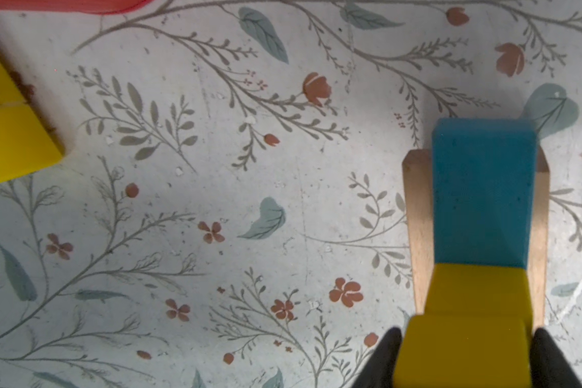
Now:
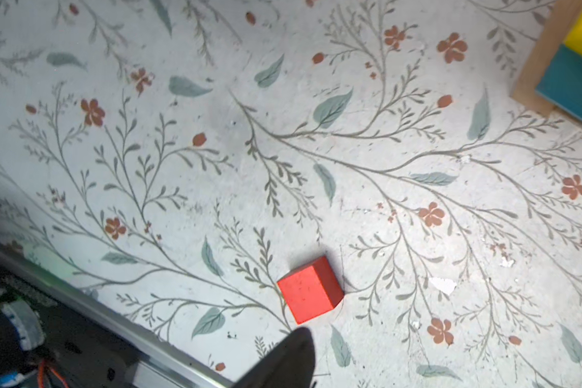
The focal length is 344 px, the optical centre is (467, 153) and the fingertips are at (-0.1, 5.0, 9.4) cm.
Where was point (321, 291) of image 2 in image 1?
out of view
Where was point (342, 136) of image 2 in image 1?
out of view
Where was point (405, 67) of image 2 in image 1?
[312, 329]
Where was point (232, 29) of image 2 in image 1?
[136, 370]
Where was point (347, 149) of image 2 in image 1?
out of view
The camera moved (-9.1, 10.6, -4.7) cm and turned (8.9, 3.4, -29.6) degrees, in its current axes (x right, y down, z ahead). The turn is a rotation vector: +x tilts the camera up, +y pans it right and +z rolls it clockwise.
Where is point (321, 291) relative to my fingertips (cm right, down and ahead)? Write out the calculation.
Same point in image 1: out of view, so can't triangulate
Depth by eye: about 21.7 cm
Right of the camera: about -9.2 cm
Down from the camera: about 8.2 cm
Offset = (right, down, depth) - fingertips = (-9.2, 8.2, 21.7) - (-0.1, 5.0, 9.4) = (-9.1, 3.2, 12.3) cm
Between the fingers? no
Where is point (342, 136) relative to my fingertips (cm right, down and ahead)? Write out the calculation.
Same point in image 1: out of view, so can't triangulate
Depth by eye: about 21.8 cm
Right of the camera = (x - centre x) * depth / focal length = (342 - 467) * 21.8 / 344 = -7.9 cm
Down from the camera = (y - centre y) * depth / focal length = (136 - 153) * 21.8 / 344 = -1.1 cm
Offset = (right, down, depth) - fingertips = (-7.9, -1.1, 21.8) - (-0.1, 5.0, 9.4) = (-7.8, -6.1, 12.4) cm
Between the fingers? no
